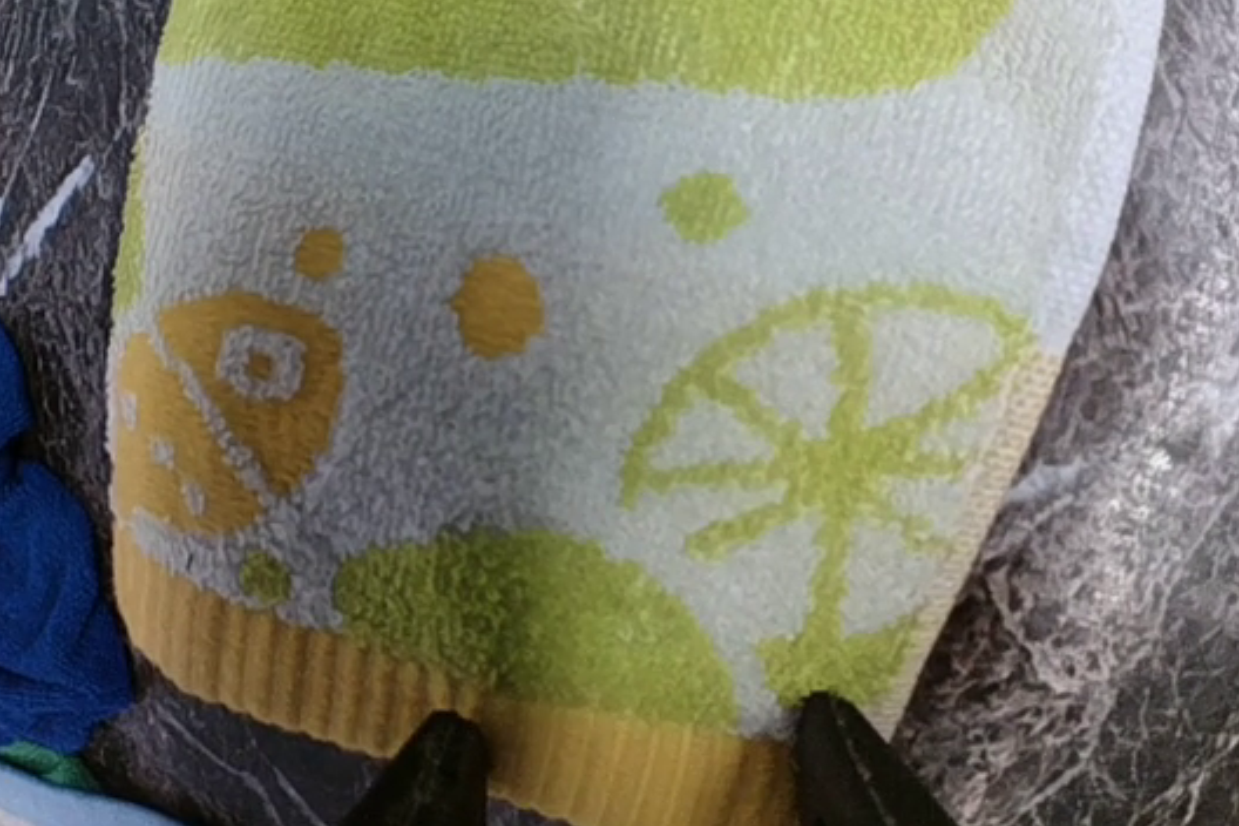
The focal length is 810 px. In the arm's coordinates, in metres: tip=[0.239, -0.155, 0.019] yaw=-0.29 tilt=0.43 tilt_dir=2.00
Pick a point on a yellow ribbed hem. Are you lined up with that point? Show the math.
Yellow ribbed hem: at (676, 789)
Going straight down, the gripper lands at: (642, 744)
Offset right in the image ≈ 0.005 m
Offset up in the image ≈ -0.006 m
Image right, in the arm's axes = (cos(yaw), sin(yaw)) = (cos(-0.29), sin(-0.29)) = (0.958, -0.286)
Image up, in the arm's axes = (-sin(yaw), cos(yaw)) = (0.286, 0.958)
Move = offset right * image right + offset up * image up = 0.005 * (0.958, -0.286) + (-0.006) * (0.286, 0.958) = (0.003, -0.007) m
Goal = tip + move = (0.239, -0.155) + (0.003, -0.007) = (0.242, -0.162) m
Length of the move = sqrt(0.003^2 + (-0.007)^2) = 0.008 m
Lined up (within 0.02 m)? 0.008 < 0.02, so yes
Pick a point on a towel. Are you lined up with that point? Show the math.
Towel: at (634, 151)
Going straight down, the gripper lands at: (642, 744)
Offset right in the image ≈ 0.000 m
Offset up in the image ≈ 0.072 m
Image right, in the arm's axes = (cos(yaw), sin(yaw)) = (cos(-0.29), sin(-0.29)) = (0.958, -0.286)
Image up, in the arm's axes = (-sin(yaw), cos(yaw)) = (0.286, 0.958)
Move = offset right * image right + offset up * image up = 0.000 * (0.958, -0.286) + 0.072 * (0.286, 0.958) = (0.021, 0.069) m
Goal = tip + move = (0.239, -0.155) + (0.021, 0.069) = (0.260, -0.086) m
Length of the move = sqrt(0.021^2 + 0.069^2) = 0.072 m
Lined up (within 0.02 m)? 0.072 >= 0.02, so no
